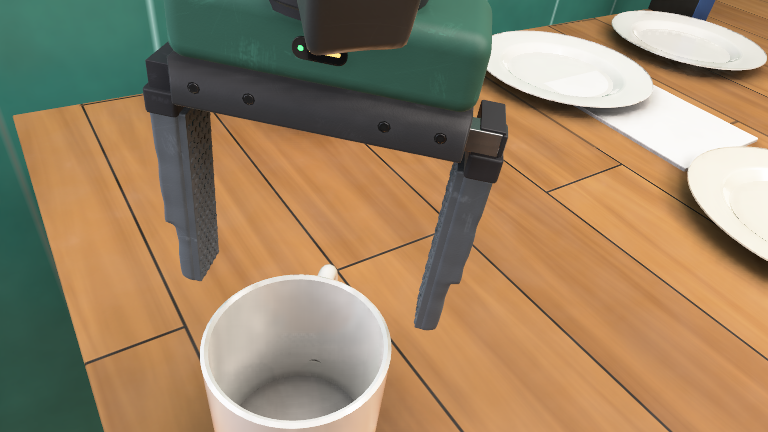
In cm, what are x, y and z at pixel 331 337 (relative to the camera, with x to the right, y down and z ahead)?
(-3.4, 7.8, 36.1)

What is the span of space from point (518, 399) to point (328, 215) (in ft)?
0.796

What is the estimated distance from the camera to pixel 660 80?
0.878m

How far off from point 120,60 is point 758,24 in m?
1.215

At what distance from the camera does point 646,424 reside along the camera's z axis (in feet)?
1.298

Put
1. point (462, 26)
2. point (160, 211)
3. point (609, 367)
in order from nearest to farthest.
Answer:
point (462, 26) < point (609, 367) < point (160, 211)

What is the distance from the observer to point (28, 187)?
776 mm

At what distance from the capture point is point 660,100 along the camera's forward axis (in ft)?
2.652

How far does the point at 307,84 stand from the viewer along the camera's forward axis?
0.196 metres

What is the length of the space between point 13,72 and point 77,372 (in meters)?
0.579

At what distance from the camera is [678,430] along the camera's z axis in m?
0.394

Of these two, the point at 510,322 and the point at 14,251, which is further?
the point at 14,251

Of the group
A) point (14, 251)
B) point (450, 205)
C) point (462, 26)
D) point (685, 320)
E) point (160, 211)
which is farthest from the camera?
point (14, 251)

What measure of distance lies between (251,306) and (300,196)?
0.239m

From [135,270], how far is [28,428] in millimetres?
808

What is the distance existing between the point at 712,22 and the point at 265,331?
1178mm

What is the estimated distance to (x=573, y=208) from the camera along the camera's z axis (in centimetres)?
58.9

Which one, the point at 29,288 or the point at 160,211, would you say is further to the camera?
the point at 29,288

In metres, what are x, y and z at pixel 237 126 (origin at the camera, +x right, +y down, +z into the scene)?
(-0.169, -0.103, 0.647)

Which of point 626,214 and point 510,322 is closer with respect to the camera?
point 510,322

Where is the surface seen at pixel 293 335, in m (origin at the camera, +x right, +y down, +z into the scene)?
(-0.059, 0.078, 0.364)

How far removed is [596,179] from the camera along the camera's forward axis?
0.637 m

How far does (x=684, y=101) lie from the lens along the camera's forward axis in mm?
814
